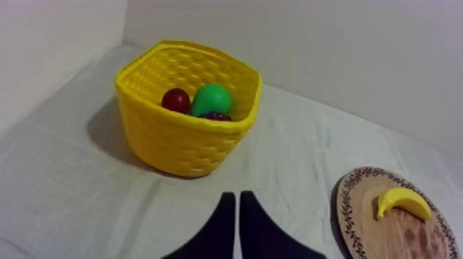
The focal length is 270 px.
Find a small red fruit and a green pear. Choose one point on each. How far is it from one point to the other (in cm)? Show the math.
Small red fruit: at (177, 99), depth ≈ 41.3 cm
Green pear: at (211, 99), depth ≈ 42.0 cm
Difference in the image plane ≈ 5.3 cm
Depth difference = 42.0 - 41.3 = 0.7 cm
Total distance = √(difference in the image plane² + depth difference²) = √(5.3² + 0.7²) = 5.3 cm
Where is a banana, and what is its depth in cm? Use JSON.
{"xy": [403, 202], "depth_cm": 39.0}
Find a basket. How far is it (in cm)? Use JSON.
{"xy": [180, 138], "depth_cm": 28.8}
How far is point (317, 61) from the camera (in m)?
0.612
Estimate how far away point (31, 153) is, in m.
0.304
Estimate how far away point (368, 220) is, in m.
0.356
